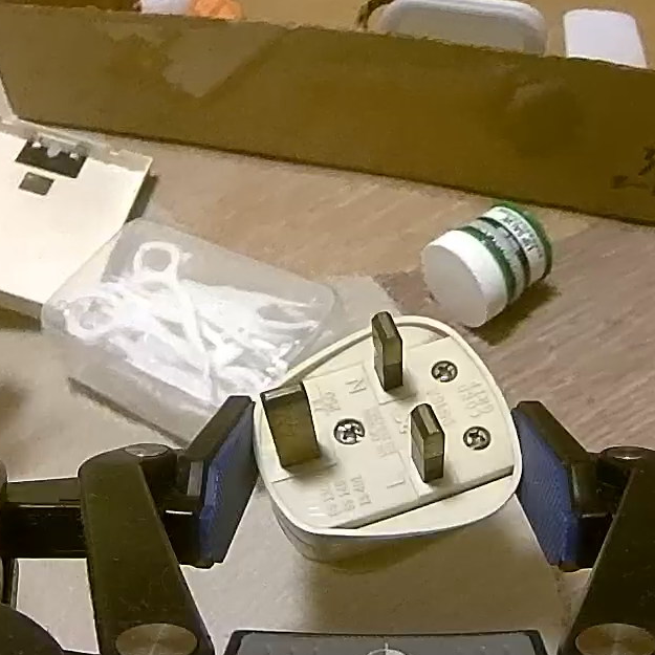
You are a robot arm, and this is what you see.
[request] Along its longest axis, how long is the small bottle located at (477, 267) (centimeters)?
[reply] Around 4.2 cm long.
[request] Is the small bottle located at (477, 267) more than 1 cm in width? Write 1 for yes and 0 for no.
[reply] 1
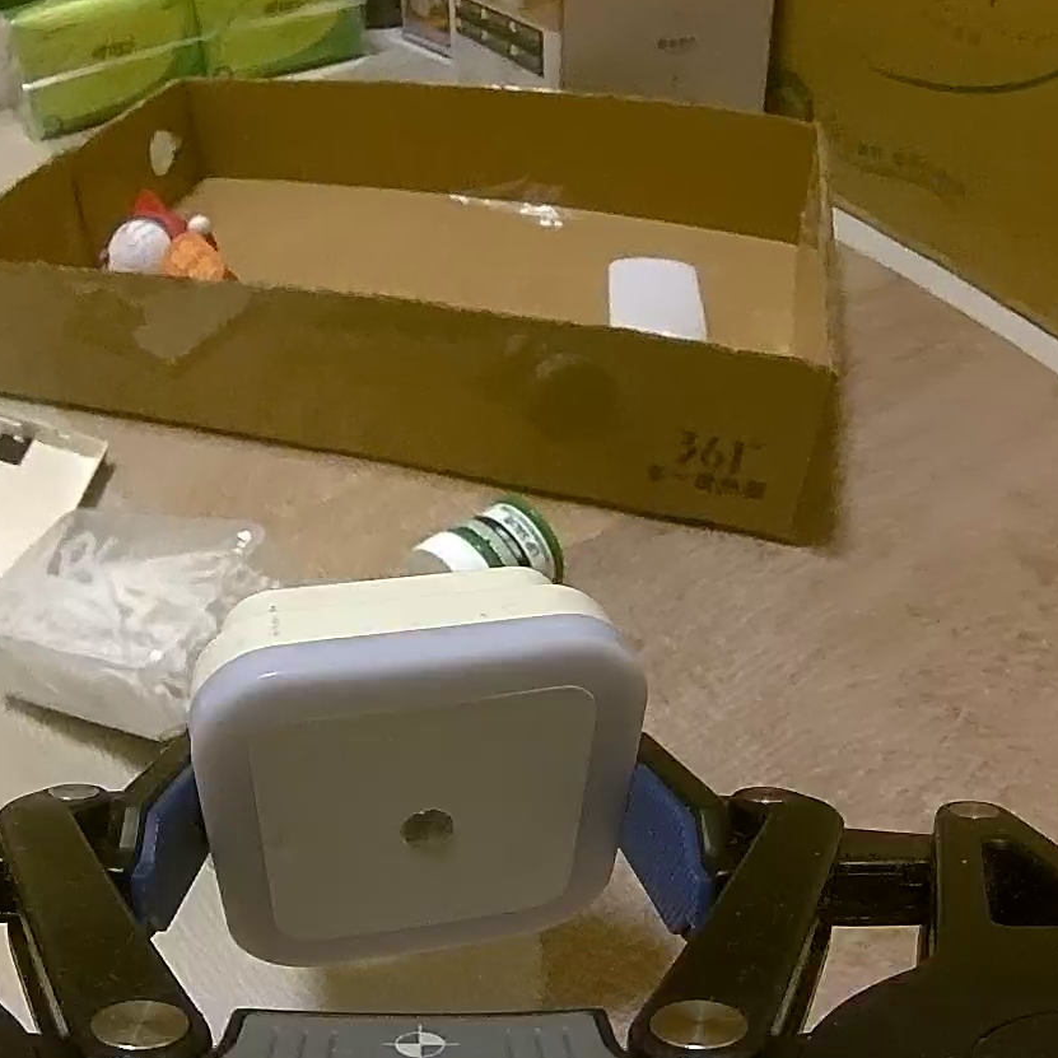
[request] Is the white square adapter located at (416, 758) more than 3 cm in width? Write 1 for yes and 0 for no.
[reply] 1
